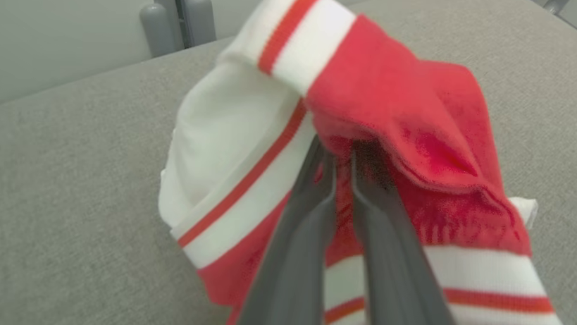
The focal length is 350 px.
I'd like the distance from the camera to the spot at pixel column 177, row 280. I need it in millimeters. 208mm
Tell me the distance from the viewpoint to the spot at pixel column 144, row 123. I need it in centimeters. 27cm
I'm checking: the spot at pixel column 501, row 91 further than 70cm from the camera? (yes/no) no
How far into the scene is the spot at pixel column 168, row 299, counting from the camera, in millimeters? 203mm
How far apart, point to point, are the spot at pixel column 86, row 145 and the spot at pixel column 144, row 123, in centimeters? 4cm
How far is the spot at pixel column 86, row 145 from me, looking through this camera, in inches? 10in
